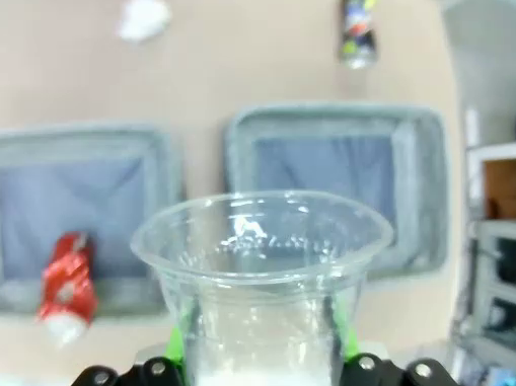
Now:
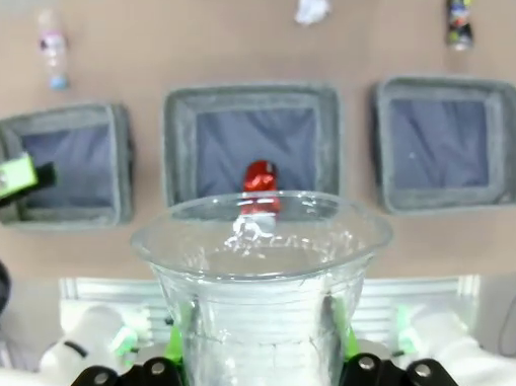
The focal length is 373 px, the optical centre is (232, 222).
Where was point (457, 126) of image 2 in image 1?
[352, 170]
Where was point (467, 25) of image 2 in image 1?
[369, 34]
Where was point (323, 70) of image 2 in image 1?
[161, 102]
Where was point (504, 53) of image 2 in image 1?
[418, 70]
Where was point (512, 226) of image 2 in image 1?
[428, 292]
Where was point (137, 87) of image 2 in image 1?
out of view
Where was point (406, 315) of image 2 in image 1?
out of view
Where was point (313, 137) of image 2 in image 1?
[144, 197]
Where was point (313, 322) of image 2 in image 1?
moved
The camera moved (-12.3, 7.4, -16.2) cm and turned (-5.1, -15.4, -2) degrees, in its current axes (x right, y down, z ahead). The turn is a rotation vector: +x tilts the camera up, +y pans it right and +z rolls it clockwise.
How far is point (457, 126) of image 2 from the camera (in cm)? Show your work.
Same point in image 1: (352, 170)
Lens distortion: too large to triangulate
Depth ≈ 58.0 cm
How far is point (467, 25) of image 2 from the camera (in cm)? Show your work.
Same point in image 1: (369, 34)
Lens distortion: too large to triangulate
Depth ≈ 50.5 cm
